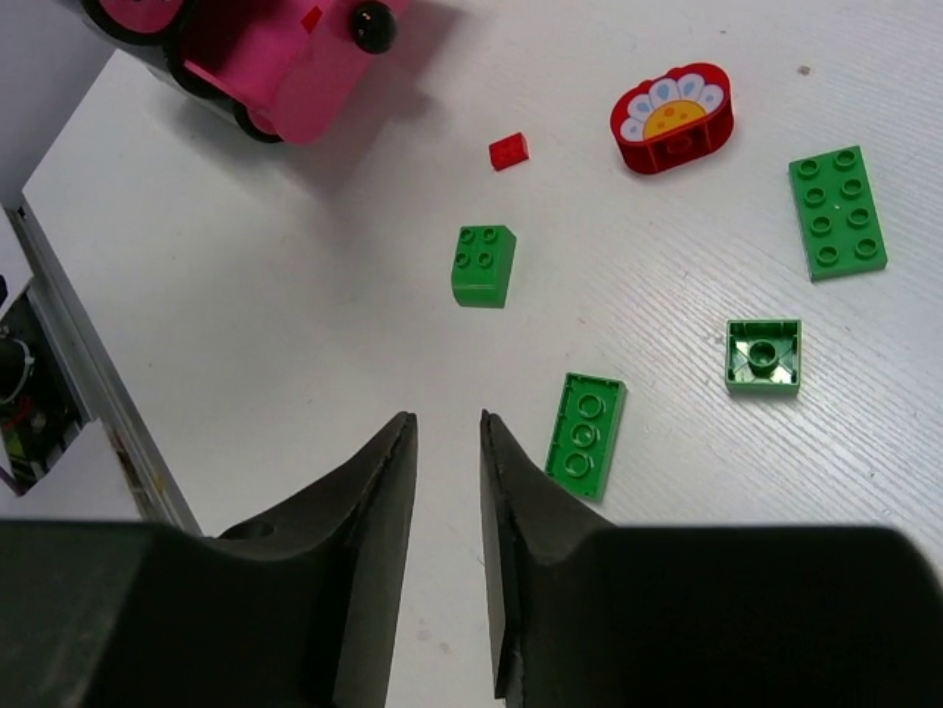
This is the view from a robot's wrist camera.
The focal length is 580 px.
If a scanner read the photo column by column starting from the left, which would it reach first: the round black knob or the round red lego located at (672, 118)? the round black knob
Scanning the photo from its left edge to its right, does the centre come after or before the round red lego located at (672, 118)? before
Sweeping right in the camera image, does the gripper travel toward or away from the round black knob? away from
